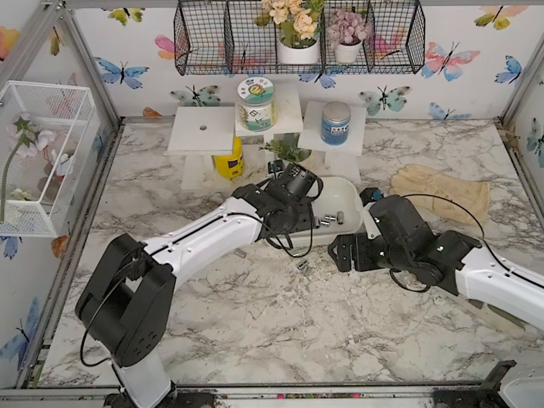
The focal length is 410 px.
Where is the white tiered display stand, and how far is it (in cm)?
(197, 135), 99.2 cm
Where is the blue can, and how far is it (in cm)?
(335, 119), 90.6 cm
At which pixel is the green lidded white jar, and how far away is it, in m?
(256, 95), 0.841 m
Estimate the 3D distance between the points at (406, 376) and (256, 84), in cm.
65.4
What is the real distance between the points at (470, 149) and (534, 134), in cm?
17.8
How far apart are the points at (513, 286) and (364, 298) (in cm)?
42.4
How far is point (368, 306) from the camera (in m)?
0.886
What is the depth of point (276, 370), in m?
0.808
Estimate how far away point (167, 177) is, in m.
1.104
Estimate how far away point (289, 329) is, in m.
0.857
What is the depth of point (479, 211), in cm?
103.6
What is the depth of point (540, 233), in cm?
99.6
